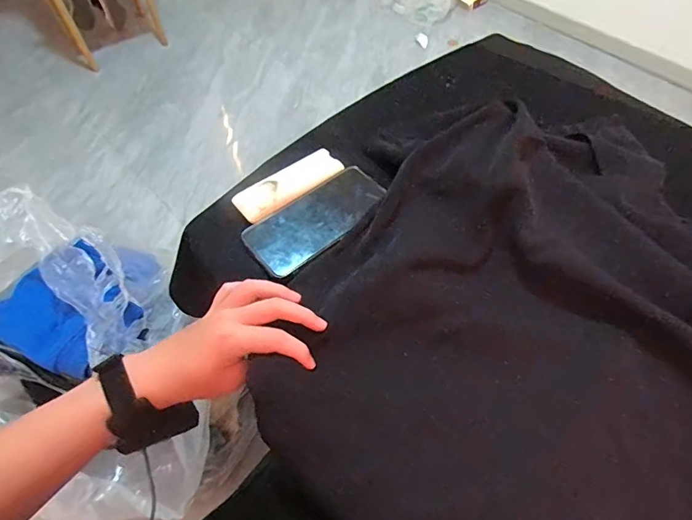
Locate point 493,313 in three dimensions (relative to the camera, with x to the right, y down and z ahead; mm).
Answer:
(141, 51, 422)

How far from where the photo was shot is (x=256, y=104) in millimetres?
1788

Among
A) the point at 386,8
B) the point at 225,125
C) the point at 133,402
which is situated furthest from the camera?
the point at 386,8

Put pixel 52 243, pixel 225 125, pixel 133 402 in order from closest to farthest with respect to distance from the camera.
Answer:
pixel 133 402 < pixel 52 243 < pixel 225 125

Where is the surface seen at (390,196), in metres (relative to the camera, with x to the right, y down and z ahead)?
(0.049, -0.068, 0.479)

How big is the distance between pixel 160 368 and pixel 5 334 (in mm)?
500

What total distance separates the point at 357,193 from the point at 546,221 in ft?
0.67

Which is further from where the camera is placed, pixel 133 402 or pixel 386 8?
pixel 386 8

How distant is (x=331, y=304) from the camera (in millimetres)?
428

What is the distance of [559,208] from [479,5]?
84.20 inches

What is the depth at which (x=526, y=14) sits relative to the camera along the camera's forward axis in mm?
2104

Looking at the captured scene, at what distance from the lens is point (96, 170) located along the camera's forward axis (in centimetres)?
157.1

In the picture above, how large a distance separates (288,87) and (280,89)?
0.138ft

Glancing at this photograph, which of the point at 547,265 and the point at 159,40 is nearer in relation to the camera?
the point at 547,265

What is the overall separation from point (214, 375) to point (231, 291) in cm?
7.8

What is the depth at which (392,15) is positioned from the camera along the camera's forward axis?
207.2 cm

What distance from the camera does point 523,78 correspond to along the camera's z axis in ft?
1.96

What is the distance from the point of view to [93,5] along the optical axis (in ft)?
6.83

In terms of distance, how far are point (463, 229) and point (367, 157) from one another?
170mm

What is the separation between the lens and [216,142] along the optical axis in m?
1.69

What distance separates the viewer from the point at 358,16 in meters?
2.10

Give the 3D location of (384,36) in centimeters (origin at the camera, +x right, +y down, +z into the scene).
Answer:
(17.6, -103.1, 204.9)

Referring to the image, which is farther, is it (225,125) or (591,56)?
(591,56)
